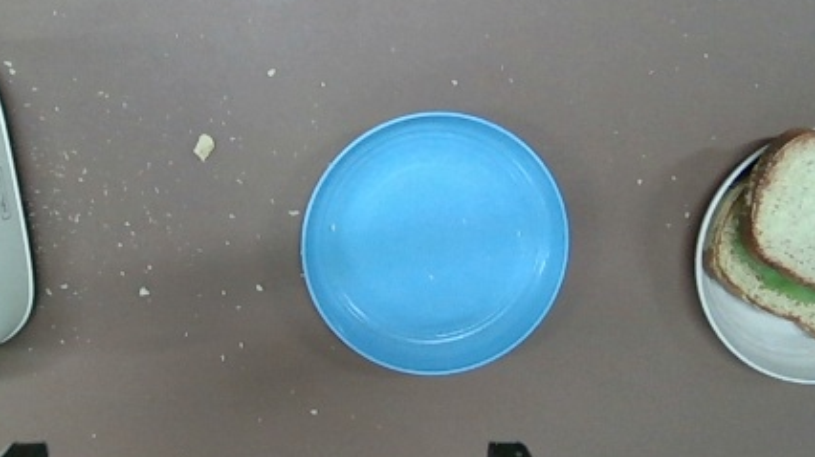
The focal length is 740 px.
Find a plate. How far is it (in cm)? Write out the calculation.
Location: (437, 217)
Edges: (303, 243), (567, 243)
Apparent size = 567 - 303 = 264 px
Real size ≈ 19.7 cm
Distance = focal length · real size / apparent size = 740 · 19.7 / 264 = 55.2 cm
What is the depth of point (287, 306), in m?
0.57
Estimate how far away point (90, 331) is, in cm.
57.5
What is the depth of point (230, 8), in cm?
54.7
